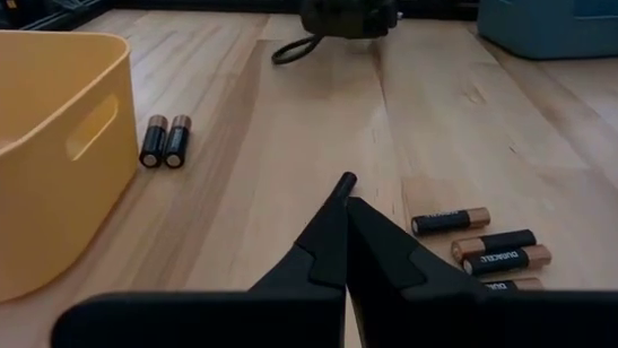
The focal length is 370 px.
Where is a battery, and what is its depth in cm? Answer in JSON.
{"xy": [490, 243], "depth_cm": 18.3}
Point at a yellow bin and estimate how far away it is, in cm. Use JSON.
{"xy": [41, 145], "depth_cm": 13.6}
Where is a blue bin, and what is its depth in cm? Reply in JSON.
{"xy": [563, 10], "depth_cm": 37.0}
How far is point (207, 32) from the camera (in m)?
0.474
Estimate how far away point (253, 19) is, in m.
0.520
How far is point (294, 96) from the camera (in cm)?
32.9
